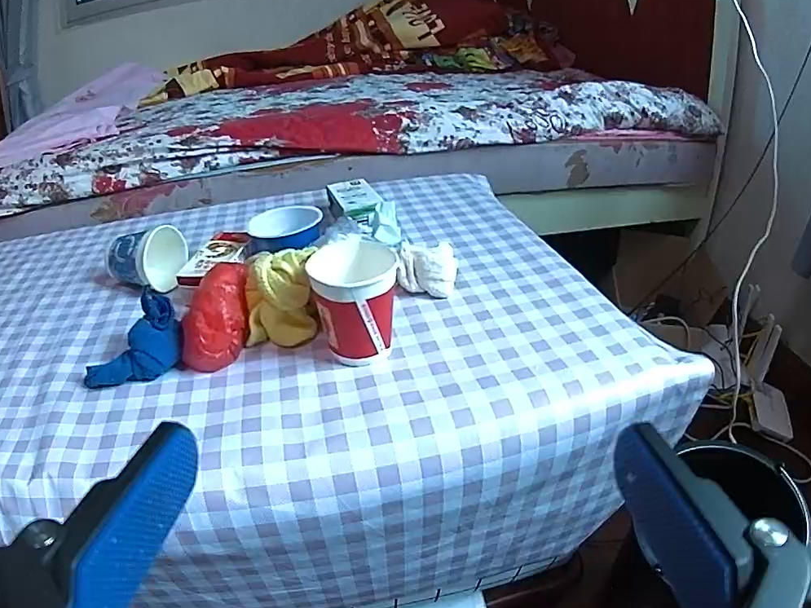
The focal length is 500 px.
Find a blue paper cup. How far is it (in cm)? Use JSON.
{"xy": [263, 226], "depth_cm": 54.3}
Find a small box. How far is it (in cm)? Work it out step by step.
Location: (354, 201)
Edge pixels: (328, 205), (381, 197)
Size in the image = √((381 - 328)² + (205 - 197)²) = 54 px
Real size ≈ 6.7 cm
Distance from the camera = focal length · real size / size in the image = 500 · 6.7 / 54 = 62.0 cm
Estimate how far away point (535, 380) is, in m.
0.360
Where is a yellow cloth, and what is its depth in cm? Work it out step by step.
Location: (277, 292)
Edge pixels: (280, 251), (282, 345)
Size in the image = √((282 - 280)² + (345 - 251)²) = 94 px
Real size ≈ 8.0 cm
Distance from the camera = focal length · real size / size in the image = 500 · 8.0 / 94 = 42.6 cm
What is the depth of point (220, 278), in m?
0.410
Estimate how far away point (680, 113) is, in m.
0.941
